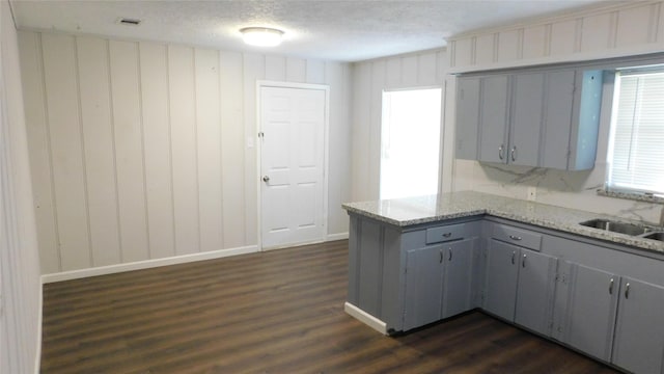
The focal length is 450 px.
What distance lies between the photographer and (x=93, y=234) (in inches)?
181

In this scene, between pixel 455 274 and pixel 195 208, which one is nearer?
pixel 455 274

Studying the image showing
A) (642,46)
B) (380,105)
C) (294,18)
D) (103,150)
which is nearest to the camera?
(642,46)

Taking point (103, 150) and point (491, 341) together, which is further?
point (103, 150)

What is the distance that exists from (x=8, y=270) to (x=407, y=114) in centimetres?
453

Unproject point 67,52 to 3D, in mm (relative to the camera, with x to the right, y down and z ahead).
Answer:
(-2512, -1278, 4289)

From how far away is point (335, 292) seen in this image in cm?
425

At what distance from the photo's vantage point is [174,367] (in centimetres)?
293

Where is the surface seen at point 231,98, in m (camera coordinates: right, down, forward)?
(-1.15, -1.02, 5.20)

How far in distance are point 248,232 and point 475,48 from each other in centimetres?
328

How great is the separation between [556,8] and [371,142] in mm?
2962

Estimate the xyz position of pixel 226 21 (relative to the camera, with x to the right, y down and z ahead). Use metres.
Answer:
(-0.86, -1.35, 3.67)

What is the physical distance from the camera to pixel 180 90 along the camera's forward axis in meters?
4.89

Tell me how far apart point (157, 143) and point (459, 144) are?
10.2 ft

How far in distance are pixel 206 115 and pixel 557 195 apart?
11.9 feet

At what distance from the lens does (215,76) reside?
5.07 m

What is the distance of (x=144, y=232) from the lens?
4.86 m

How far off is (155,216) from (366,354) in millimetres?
2931

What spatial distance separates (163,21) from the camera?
3.71 m

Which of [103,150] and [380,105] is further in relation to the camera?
[380,105]

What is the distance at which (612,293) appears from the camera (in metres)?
2.87

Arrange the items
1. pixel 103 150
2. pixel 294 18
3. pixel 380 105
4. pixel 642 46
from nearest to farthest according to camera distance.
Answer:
pixel 642 46, pixel 294 18, pixel 103 150, pixel 380 105

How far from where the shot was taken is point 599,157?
3.45 metres
